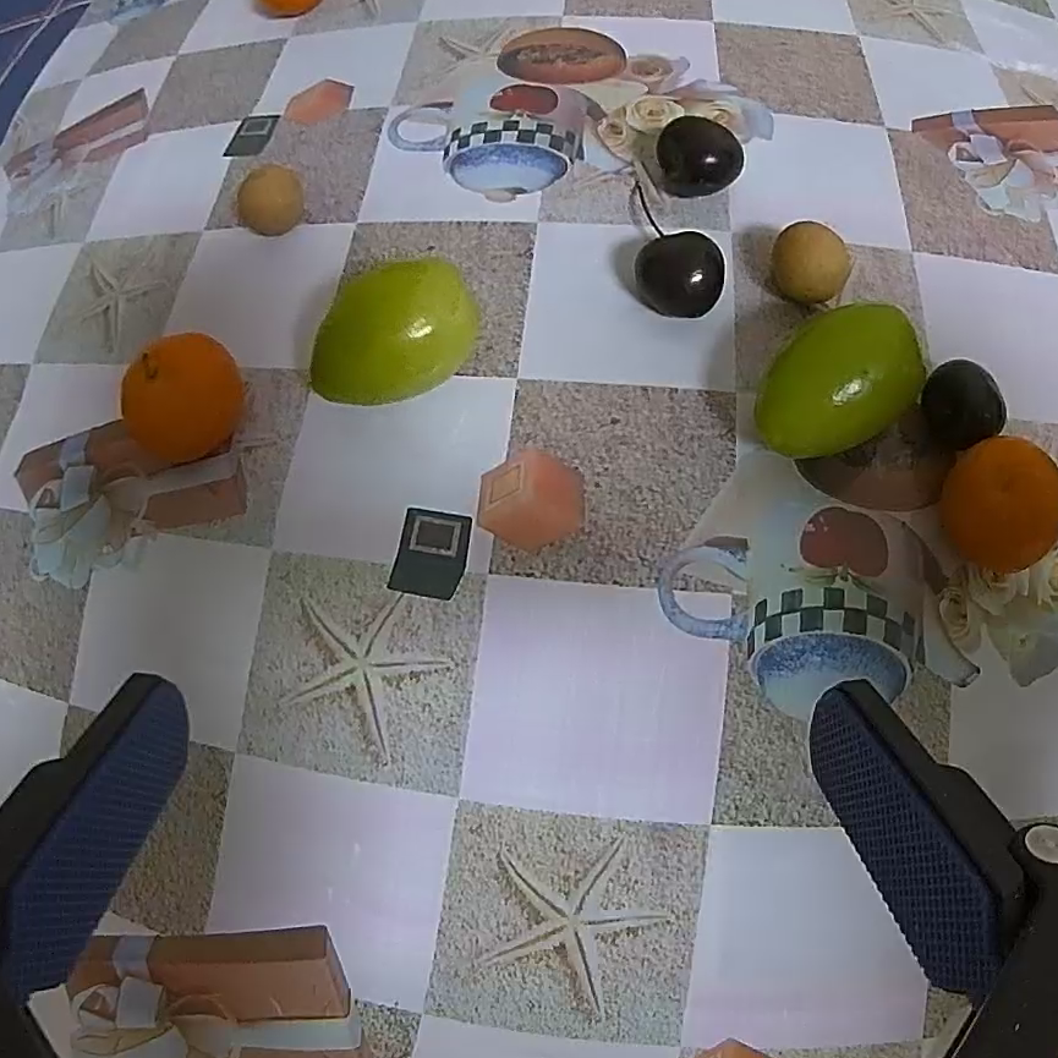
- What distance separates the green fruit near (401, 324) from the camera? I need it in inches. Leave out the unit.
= 8.0
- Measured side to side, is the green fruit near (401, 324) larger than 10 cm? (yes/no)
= no
